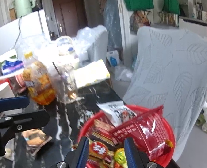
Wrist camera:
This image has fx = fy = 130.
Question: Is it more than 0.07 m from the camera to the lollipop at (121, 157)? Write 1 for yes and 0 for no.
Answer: 1

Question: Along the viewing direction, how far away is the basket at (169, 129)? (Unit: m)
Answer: Roughly 0.209 m.

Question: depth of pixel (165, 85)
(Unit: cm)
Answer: Pixel (165, 85) sits about 49.3 cm away.

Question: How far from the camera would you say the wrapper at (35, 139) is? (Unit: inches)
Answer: Its depth is about 10.7 in.

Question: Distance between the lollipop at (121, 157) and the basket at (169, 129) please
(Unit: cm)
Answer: Somewhere around 11.1 cm.

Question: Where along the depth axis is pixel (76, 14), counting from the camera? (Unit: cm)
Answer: Around 344.5 cm.

